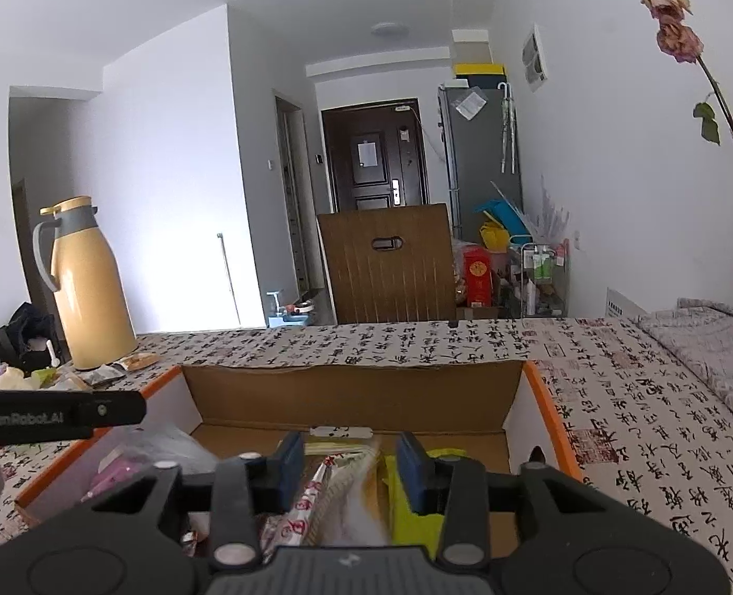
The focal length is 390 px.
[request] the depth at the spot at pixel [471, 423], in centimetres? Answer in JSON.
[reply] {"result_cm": 31}
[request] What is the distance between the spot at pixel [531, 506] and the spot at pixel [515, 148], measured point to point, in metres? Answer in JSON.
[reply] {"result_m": 3.05}
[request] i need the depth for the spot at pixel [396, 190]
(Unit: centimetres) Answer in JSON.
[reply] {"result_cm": 460}
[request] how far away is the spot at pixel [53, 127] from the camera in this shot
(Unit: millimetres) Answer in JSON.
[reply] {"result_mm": 2692}
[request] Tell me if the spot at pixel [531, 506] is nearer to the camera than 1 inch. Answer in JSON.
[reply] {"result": false}
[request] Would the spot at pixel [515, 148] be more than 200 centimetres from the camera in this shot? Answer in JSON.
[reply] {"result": true}
